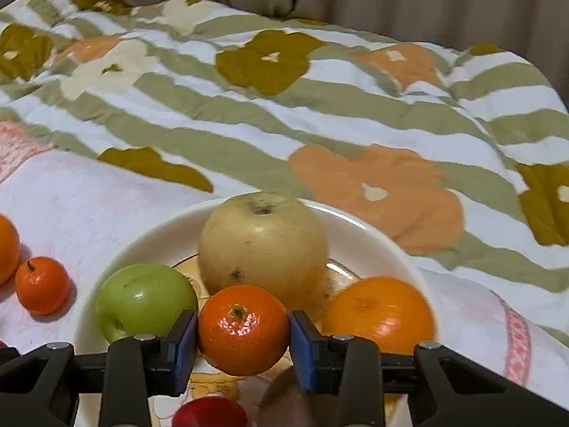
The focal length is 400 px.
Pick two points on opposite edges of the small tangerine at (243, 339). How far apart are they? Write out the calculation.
Actual size ~ 3.2 cm
Edges: (243, 285), (243, 376)
Size in the image = 376 - 285 = 91 px
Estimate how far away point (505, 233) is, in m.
0.484
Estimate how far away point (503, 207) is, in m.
0.513
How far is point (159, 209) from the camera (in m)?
0.309
